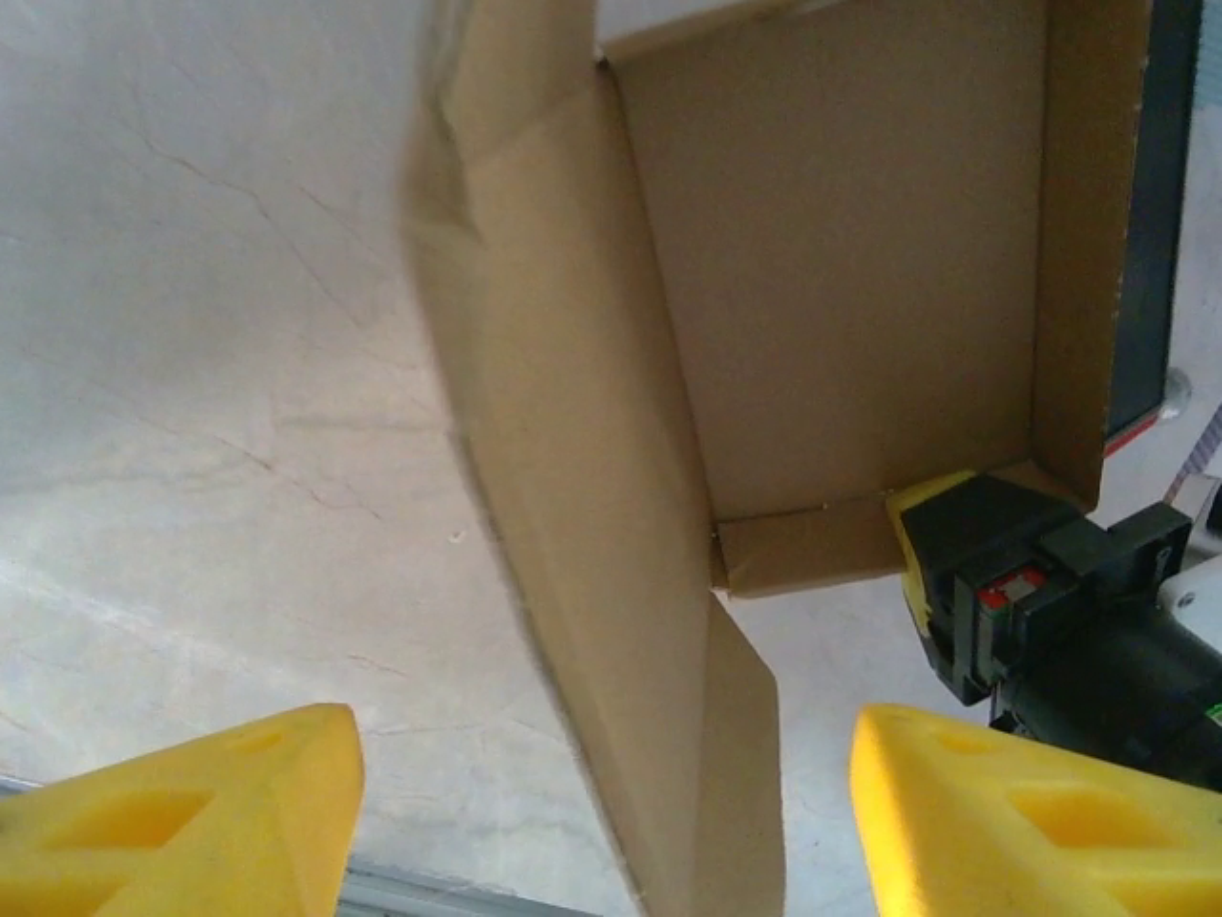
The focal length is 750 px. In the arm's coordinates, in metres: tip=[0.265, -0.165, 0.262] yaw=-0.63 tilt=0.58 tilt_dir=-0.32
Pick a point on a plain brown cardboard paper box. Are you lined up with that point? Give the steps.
Plain brown cardboard paper box: at (774, 268)
Going straight down, the gripper lands at: (267, 403)
Offset right in the image ≈ 0.161 m
Offset up in the image ≈ 0.049 m
Image right, in the arm's axes = (cos(yaw), sin(yaw)) = (cos(-0.63), sin(-0.63)) = (0.808, -0.589)
Image up, in the arm's axes = (-sin(yaw), cos(yaw)) = (0.589, 0.808)
Move = offset right · image right + offset up · image up = 0.161 · (0.808, -0.589) + 0.049 · (0.589, 0.808) = (0.159, -0.055) m
Target = tip + move = (0.265, -0.165) + (0.159, -0.055) = (0.424, -0.220) m
Distance to move = √(0.159² + (-0.055)²) = 0.168 m
Lined up (within 0.02 m)? 0.168 ≥ 0.02, so no
